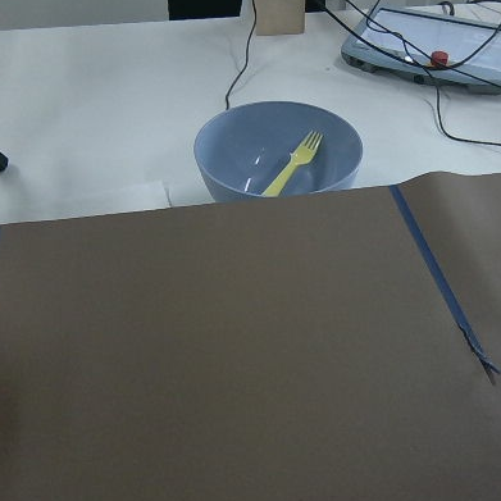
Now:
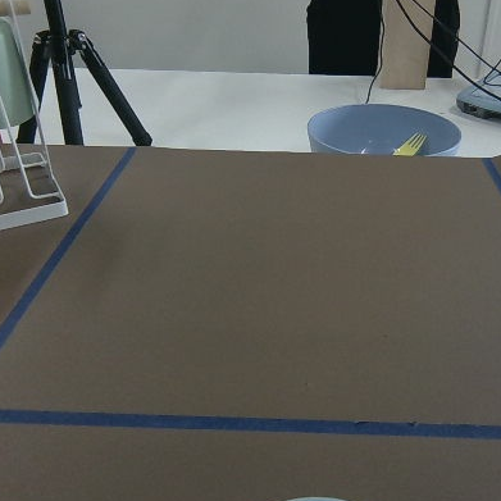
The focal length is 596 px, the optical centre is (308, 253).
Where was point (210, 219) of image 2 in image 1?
[113, 342]
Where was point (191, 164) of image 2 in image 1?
[72, 246]
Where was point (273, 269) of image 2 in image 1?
[199, 415]
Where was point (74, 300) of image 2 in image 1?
out of view
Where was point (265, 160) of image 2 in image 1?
[157, 225]
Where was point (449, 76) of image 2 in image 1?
[327, 9]
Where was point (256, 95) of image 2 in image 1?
[118, 62]
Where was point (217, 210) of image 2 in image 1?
[117, 324]
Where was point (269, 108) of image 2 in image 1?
[137, 82]
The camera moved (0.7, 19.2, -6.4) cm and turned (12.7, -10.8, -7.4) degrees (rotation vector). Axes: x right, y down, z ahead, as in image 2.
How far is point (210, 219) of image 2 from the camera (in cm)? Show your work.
Same point in image 1: (113, 342)
Lens distortion: small
With the camera's turn undone = (113, 342) rotated by (-12.7, 10.8, 7.4) degrees = (206, 457)
Disparity in y = 457 - 219 = 238 px
Pixels from centre = 457 - 253 = 204 px
Depth = (focal length · move down - pixels from centre · move ahead) / disparity = (596 · 19.2 - 204 · (-6.4)) / 238 = (11443.2 - (-1305.6)) / 238 = 12748.8 / 238 = 53.6 cm
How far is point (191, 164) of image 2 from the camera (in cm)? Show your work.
Same point in image 1: (72, 246)
Lens distortion: small
With the camera's turn undone = (72, 246) rotated by (-12.7, 10.8, 7.4) degrees = (186, 354)
Disparity in y = 354 - 164 = 190 px
Pixels from centre = 354 - 253 = 101 px
Depth = (focal length · move down - pixels from centre · move ahead) / disparity = (596 · 19.2 - 101 · (-6.4)) / 190 = (11443.2 - (-646.4)) / 190 = 12089.6 / 190 = 63.6 cm
